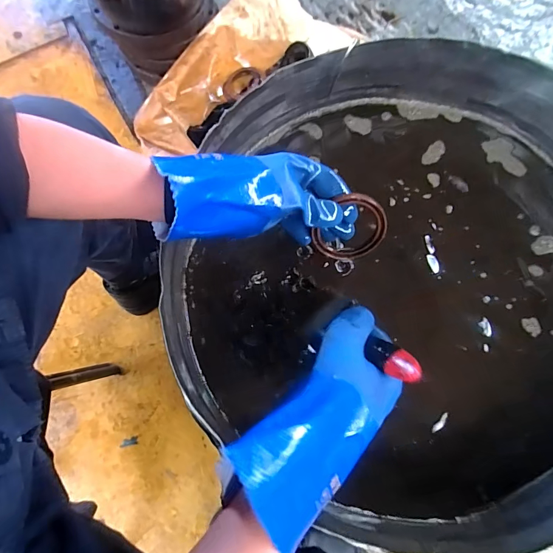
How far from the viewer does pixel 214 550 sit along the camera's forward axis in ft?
0.829

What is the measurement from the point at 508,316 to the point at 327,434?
13.16 inches

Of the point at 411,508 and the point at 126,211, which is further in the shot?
the point at 411,508

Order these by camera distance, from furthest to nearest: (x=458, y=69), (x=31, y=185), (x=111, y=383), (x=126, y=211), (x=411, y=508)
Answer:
(x=111, y=383), (x=458, y=69), (x=411, y=508), (x=126, y=211), (x=31, y=185)

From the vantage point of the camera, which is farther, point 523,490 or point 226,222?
point 523,490

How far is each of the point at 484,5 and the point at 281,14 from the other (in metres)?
0.571

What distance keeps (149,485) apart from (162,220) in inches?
22.38

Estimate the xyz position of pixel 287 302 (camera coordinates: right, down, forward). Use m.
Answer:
(0.014, 0.035, 0.487)

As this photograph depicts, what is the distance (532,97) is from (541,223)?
0.168m

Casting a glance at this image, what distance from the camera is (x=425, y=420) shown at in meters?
0.441

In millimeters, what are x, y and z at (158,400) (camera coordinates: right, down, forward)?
(-236, 248, 746)

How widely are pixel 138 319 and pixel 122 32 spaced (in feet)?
1.971

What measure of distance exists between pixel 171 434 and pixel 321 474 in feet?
1.783

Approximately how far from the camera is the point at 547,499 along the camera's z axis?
0.390 meters

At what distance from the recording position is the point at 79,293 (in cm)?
81.9

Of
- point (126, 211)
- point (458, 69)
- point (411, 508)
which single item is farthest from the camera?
point (458, 69)

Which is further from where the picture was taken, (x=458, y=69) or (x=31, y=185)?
(x=458, y=69)

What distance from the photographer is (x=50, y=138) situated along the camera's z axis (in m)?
0.308

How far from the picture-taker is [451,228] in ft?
1.685

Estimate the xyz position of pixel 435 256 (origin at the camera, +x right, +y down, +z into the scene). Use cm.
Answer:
(21.5, -2.7, 50.3)

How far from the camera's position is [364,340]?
0.343 meters

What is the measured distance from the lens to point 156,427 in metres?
0.733

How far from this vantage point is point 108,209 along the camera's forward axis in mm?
348
